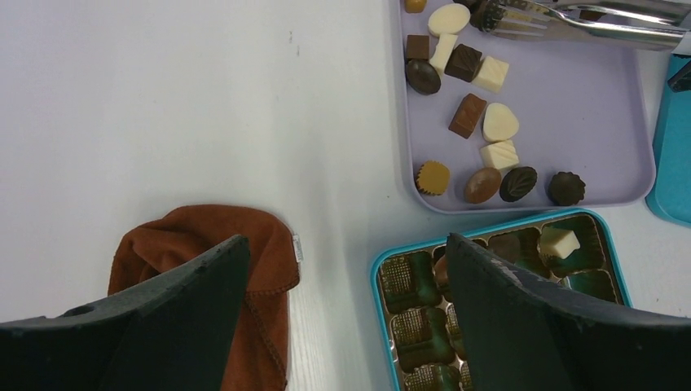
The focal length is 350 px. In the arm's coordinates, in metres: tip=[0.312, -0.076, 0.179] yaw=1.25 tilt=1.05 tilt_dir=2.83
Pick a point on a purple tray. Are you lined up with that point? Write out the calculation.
Purple tray: pixel (572, 97)
Spot straight below the gripper: (351, 249)
Error right in the image: about 0.211 m
Error up in the image: about 0.140 m
Image right, in the arm's axes = (cos(yaw), sin(yaw)) = (cos(1.25), sin(1.25)) = (0.315, 0.949)
Image up, in the arm's axes = (-sin(yaw), cos(yaw)) = (-0.949, 0.315)
Move = error right * image right + error up * image up = 0.211 * (0.315, 0.949) + 0.140 * (-0.949, 0.315) = (-0.066, 0.244) m
Target = tip + move = (0.312, -0.076) + (-0.066, 0.244) = (0.246, 0.168) m
Length of the move = sqrt((-0.066)^2 + 0.244^2) = 0.253 m
Lined up (within 0.02 m)? 0.253 >= 0.02, so no
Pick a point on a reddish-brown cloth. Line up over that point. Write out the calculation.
Reddish-brown cloth: pixel (171, 239)
Spot straight below the gripper: (351, 249)
Error right in the image: about -0.145 m
Error up in the image: about 0.009 m
Image right, in the arm's axes = (cos(yaw), sin(yaw)) = (cos(1.25), sin(1.25)) = (0.315, 0.949)
Image up, in the arm's axes = (-sin(yaw), cos(yaw)) = (-0.949, 0.315)
Move = error right * image right + error up * image up = -0.145 * (0.315, 0.949) + 0.009 * (-0.949, 0.315) = (-0.054, -0.135) m
Target = tip + move = (0.312, -0.076) + (-0.054, -0.135) = (0.258, -0.211) m
Length of the move = sqrt((-0.054)^2 + (-0.135)^2) = 0.145 m
Lined up before moving (within 0.02 m)? 0.145 >= 0.02, so no
